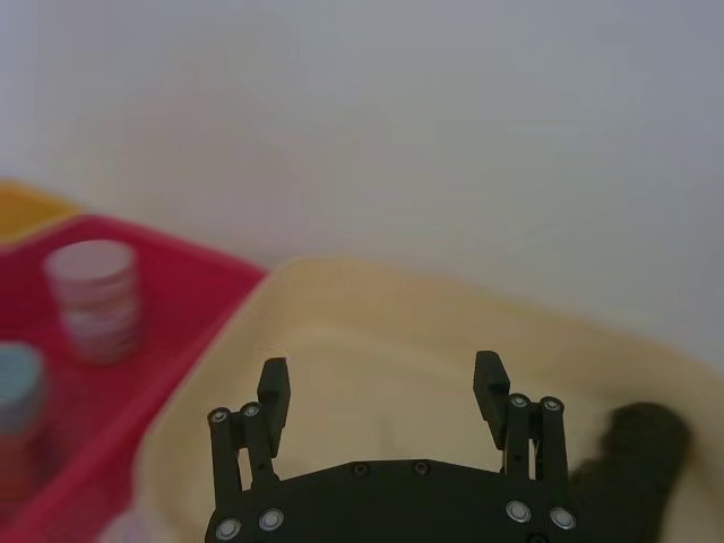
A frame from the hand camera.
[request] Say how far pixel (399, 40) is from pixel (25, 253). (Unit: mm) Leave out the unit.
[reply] 310
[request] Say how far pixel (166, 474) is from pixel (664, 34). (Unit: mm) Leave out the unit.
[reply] 379
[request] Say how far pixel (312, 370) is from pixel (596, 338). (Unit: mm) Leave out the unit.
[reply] 224
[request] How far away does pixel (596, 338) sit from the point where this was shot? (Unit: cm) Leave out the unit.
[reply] 34.1
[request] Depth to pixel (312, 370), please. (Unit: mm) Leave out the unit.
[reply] 363
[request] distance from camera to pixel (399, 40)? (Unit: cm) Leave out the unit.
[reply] 31.5
